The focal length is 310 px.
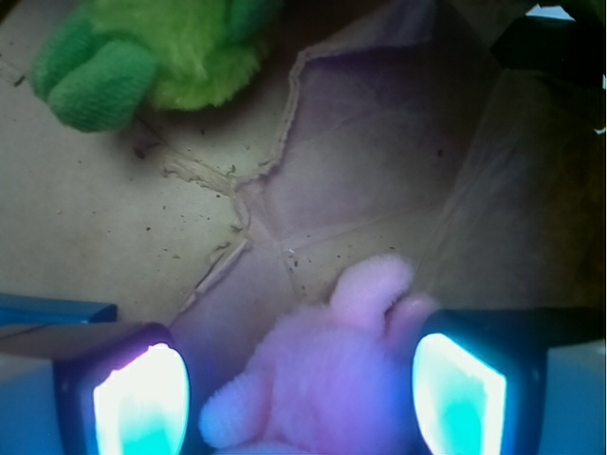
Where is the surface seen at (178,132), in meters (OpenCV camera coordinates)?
(-0.032, -0.029, 0.090)

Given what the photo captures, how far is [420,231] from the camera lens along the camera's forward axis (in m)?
0.090

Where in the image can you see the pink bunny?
(331, 380)

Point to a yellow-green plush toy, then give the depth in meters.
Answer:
(141,57), 0.058 meters

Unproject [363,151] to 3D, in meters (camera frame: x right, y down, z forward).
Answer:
(0.022, -0.023, 0.089)

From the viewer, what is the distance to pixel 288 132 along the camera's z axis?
9.0 cm

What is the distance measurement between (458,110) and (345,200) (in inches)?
1.65

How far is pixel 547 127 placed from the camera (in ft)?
0.276

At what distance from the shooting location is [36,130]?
0.084 m

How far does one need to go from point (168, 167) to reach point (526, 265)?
0.107 metres

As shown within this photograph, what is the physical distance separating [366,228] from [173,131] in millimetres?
63

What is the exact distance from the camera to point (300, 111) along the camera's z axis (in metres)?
0.089

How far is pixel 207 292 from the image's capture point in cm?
9.2

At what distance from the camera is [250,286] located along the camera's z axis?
92 mm

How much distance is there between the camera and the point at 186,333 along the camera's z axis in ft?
0.298

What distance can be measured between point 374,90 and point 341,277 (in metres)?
0.055
